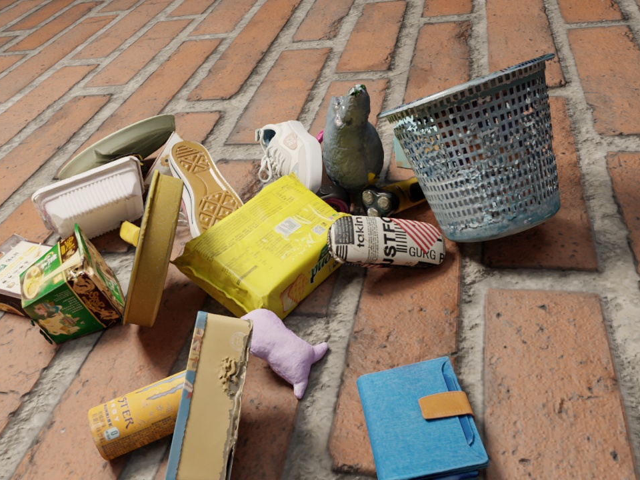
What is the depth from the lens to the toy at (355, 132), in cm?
93.6
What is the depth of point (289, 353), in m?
0.69
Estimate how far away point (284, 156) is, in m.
0.98
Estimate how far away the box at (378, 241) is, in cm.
79.5
